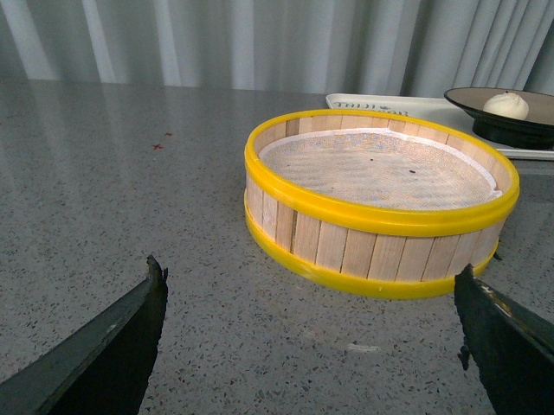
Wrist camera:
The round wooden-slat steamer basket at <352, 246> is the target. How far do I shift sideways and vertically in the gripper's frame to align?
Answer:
0.039 meters to the right, then 0.057 meters down
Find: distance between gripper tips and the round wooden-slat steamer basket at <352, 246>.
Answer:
0.121 meters
